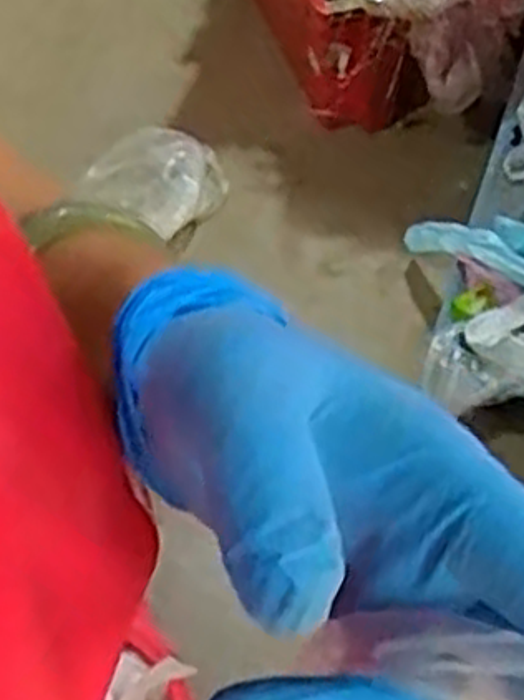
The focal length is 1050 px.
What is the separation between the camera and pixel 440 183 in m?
1.731

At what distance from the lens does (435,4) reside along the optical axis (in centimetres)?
148.5

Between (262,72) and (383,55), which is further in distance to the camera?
(262,72)

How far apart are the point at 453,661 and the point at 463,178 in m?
1.540

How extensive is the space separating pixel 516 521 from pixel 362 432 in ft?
0.120

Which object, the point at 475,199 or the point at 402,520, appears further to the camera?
the point at 475,199

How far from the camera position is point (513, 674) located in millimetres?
214

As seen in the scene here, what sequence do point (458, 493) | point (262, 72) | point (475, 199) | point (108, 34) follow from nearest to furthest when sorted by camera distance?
point (458, 493), point (475, 199), point (262, 72), point (108, 34)

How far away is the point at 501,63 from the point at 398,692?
1700mm

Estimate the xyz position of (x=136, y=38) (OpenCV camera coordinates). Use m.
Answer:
(-0.262, -0.646, 2.148)

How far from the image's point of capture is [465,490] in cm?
21.1

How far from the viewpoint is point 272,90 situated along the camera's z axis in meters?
1.947

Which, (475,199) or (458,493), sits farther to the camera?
(475,199)

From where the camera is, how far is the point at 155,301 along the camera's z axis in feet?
0.886

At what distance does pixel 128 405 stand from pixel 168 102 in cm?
187.8

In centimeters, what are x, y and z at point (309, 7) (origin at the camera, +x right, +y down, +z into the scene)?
(7.3, -53.6, 160.2)

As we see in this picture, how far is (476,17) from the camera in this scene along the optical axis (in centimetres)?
170.8

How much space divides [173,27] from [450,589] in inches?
79.38

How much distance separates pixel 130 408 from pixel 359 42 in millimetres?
1427

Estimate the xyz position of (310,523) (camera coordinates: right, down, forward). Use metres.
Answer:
(0.009, 0.030, 0.186)

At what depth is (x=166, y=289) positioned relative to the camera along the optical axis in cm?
26.9

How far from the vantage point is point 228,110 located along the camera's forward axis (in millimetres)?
1989

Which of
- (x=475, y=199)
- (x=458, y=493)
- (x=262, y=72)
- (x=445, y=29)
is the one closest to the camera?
(x=458, y=493)
